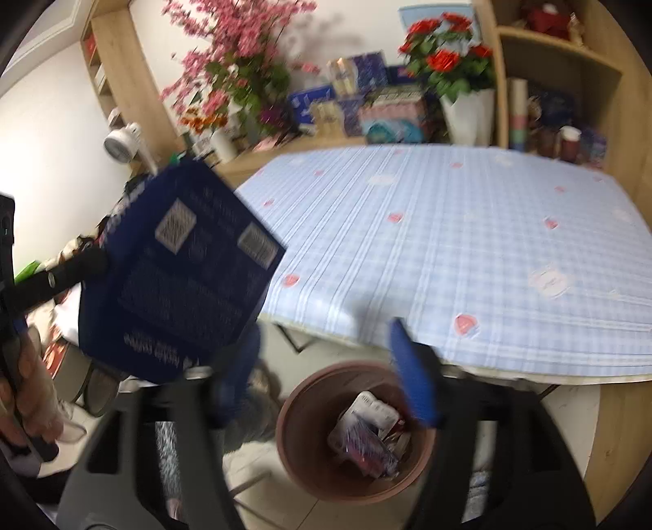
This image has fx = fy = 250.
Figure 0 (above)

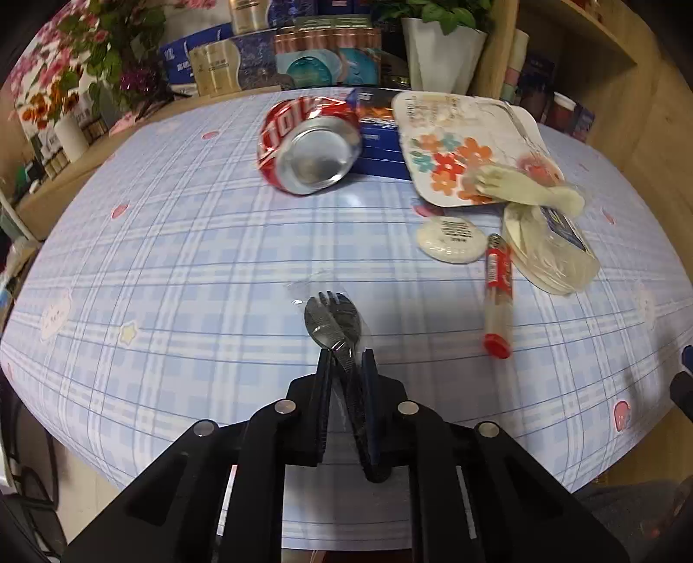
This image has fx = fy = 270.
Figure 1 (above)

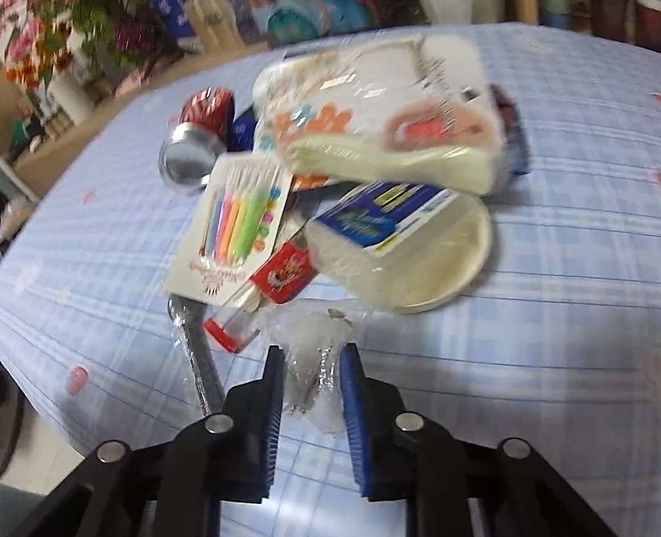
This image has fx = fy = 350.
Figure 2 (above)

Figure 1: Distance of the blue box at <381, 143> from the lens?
19.1 centimeters
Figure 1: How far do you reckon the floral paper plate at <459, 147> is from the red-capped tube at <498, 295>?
12.0 centimeters
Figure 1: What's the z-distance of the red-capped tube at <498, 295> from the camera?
13.7 centimeters
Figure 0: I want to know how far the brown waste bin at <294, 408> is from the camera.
39.0 centimeters
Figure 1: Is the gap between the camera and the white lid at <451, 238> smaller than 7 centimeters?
no
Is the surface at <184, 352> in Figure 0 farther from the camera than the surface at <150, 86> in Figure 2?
no
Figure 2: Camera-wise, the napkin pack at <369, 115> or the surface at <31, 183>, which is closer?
the napkin pack at <369, 115>
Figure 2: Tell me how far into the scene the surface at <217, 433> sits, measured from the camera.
7.0 centimeters
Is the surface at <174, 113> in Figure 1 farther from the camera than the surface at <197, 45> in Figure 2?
no
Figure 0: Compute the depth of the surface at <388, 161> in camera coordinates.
59.0 centimeters
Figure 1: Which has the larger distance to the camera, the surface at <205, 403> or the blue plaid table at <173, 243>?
the blue plaid table at <173, 243>
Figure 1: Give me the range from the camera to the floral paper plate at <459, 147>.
17.5 centimeters
